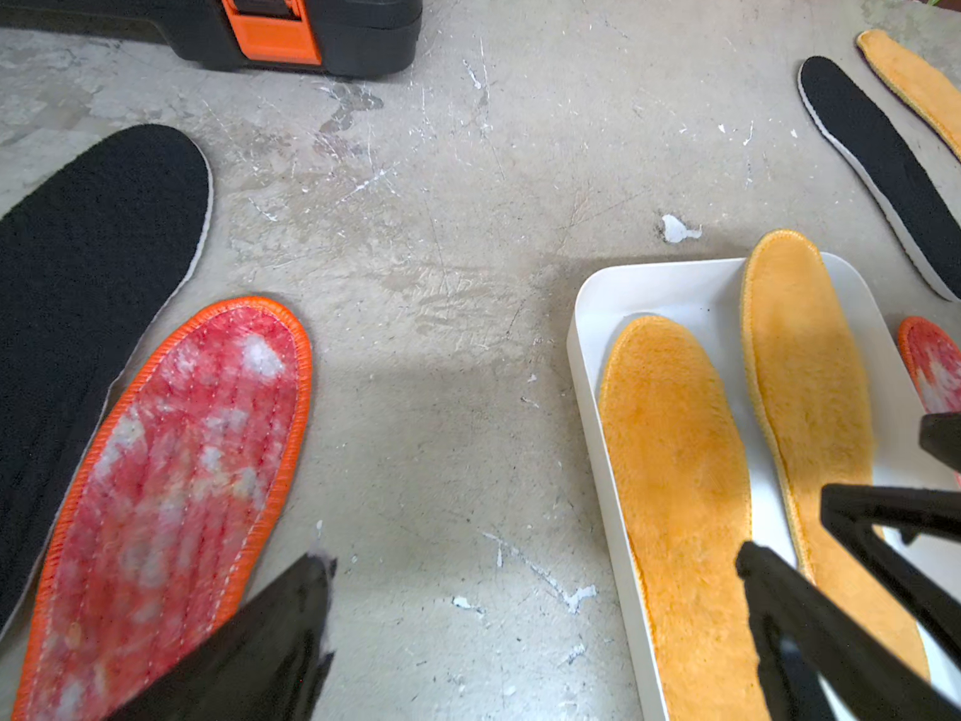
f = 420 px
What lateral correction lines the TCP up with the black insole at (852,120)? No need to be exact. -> 27 cm right.
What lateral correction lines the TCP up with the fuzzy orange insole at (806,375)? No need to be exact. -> 14 cm right.
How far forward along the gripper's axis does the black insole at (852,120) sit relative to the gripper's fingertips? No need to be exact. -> About 35 cm.
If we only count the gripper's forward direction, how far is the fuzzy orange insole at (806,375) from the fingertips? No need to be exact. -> About 13 cm.
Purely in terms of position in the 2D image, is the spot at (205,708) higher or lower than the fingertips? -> Lower.
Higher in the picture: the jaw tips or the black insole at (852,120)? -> The black insole at (852,120).
